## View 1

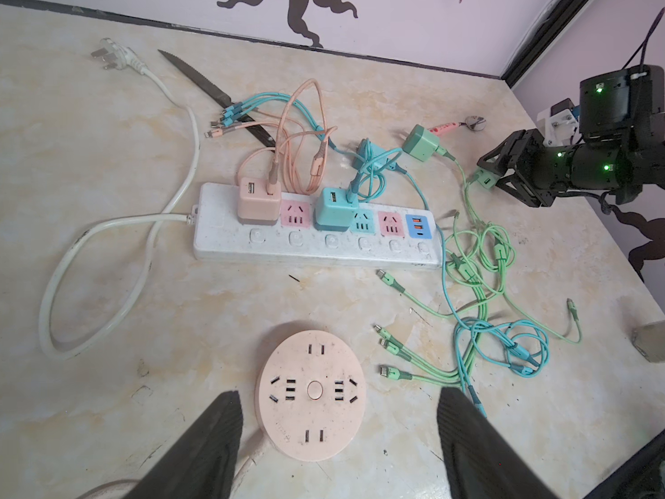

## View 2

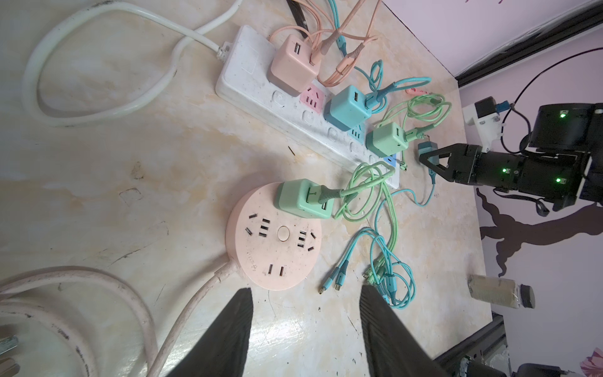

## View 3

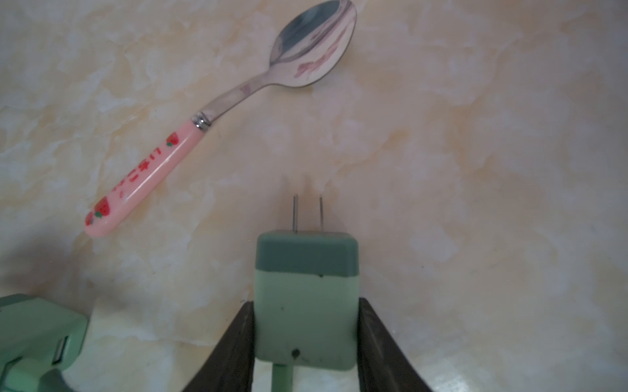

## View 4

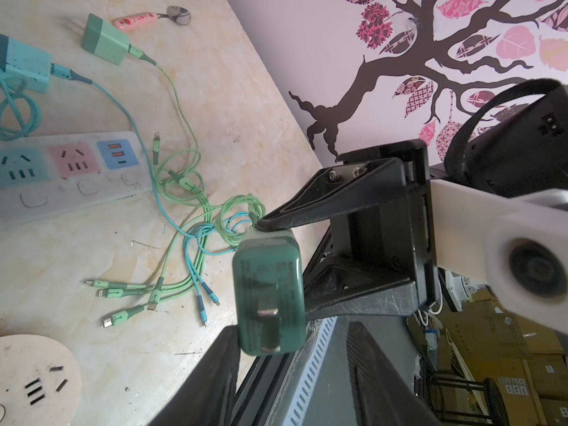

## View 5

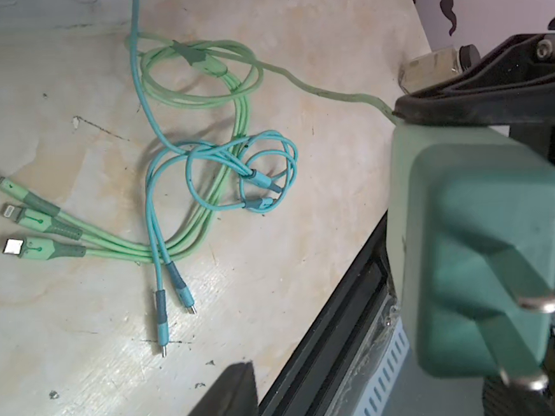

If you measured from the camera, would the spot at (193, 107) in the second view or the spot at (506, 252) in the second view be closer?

spot at (193, 107) in the second view

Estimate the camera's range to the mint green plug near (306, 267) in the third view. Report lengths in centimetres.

8.5

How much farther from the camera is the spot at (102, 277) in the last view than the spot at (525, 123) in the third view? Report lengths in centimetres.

19.2

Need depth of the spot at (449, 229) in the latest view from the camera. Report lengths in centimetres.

7.3

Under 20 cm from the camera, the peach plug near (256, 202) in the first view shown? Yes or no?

no

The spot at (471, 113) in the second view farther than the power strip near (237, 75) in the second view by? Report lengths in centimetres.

17.9

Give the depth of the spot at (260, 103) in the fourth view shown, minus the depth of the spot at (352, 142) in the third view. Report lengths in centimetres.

47.6

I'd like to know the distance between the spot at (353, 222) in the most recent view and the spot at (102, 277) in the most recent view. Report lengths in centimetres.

25.8

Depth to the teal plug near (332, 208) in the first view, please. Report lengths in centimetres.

31.5

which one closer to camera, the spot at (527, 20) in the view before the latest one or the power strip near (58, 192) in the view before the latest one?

power strip near (58, 192) in the view before the latest one

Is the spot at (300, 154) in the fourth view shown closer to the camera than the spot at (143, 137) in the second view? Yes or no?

no

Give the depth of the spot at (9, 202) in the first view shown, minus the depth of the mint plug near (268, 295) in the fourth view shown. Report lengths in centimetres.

19.5

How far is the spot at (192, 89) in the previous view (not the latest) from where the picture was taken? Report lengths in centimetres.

44.4

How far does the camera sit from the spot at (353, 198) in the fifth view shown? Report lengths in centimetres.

47.6

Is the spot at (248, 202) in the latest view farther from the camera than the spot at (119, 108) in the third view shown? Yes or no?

yes

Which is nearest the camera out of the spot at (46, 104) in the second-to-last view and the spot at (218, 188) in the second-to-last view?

spot at (46, 104) in the second-to-last view

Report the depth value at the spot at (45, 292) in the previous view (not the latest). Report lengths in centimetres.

24.0

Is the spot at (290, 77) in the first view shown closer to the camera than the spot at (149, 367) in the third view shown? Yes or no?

no

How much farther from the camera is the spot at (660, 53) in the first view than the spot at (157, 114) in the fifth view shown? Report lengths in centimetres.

24.1

